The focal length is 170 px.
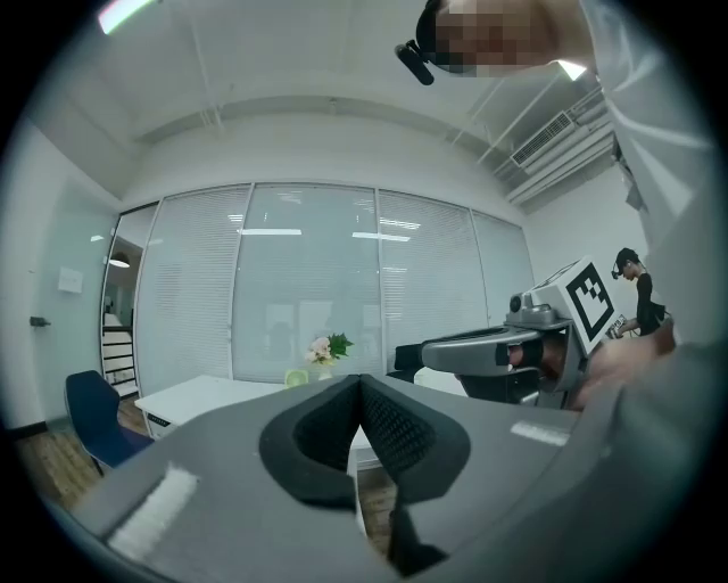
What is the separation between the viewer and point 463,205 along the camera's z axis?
5.279ft

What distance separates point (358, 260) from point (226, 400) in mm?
1225

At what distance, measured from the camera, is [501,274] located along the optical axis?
1.579 meters

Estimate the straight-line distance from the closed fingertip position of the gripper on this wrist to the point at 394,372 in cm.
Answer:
109.9

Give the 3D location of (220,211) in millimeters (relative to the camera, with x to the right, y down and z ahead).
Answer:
(-1215, -664, 1119)

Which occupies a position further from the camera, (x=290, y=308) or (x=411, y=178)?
(x=411, y=178)

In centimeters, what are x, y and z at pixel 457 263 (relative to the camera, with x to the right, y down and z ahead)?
(86.7, -24.4, 146.9)

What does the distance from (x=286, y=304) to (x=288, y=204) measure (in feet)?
2.663

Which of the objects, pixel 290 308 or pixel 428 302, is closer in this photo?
pixel 290 308

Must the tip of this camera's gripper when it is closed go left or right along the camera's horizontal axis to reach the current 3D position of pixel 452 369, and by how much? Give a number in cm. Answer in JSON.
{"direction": "right", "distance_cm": 7.0}

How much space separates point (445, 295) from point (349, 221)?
100.7 centimetres

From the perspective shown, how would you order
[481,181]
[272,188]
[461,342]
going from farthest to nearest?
[481,181]
[272,188]
[461,342]

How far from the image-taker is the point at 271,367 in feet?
3.373

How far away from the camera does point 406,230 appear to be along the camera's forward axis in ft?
4.630

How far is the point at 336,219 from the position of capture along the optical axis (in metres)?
1.301

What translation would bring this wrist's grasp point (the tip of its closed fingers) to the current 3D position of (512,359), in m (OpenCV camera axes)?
(0.116, 0.005, 0.001)

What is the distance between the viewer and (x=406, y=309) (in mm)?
1290

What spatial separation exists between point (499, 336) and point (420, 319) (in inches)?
48.38

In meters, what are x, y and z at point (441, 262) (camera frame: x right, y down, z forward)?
(0.685, -0.243, 1.431)

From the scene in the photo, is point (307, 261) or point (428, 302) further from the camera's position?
point (428, 302)

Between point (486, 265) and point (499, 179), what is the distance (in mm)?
1705

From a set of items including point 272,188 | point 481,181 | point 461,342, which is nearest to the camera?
point 461,342

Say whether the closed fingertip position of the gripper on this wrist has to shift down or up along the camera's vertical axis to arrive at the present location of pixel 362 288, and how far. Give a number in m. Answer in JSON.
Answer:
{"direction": "up", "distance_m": 0.062}

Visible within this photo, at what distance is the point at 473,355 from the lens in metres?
0.127

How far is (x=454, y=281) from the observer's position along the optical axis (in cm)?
142.6

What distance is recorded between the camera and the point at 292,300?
1.136 metres

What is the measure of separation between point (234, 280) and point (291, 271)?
43.2 centimetres
